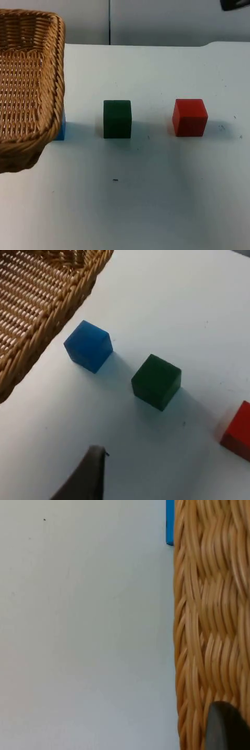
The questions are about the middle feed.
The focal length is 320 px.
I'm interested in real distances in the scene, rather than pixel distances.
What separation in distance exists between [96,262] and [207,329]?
0.249 m

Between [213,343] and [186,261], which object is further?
[186,261]

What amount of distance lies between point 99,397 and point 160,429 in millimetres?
101

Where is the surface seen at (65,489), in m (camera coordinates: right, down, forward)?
(-0.016, 0.031, 0.084)

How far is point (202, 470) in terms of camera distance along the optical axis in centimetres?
39.9

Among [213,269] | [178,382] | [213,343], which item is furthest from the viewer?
[213,269]

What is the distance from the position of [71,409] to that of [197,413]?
0.178 metres

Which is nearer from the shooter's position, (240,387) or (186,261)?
(240,387)

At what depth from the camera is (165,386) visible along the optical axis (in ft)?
1.314

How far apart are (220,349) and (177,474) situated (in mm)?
196

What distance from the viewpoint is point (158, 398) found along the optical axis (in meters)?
0.403

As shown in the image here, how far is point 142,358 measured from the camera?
48.6 centimetres

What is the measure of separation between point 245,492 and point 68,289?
1.004 feet

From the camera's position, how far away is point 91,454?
0.348 ft

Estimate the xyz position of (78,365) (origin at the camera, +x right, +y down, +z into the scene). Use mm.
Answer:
(-73, -14, 491)

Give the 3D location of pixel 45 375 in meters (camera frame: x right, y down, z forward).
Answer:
(-0.123, 0.001, 0.489)

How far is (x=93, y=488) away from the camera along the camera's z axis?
85 millimetres

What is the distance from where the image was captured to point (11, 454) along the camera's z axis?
0.435m

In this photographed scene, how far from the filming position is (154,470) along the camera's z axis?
0.405 m

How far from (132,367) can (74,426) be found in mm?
122

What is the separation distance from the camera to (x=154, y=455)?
16.30 inches

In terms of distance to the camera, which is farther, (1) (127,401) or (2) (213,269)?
(2) (213,269)

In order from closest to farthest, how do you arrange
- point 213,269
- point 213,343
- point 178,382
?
point 178,382 < point 213,343 < point 213,269
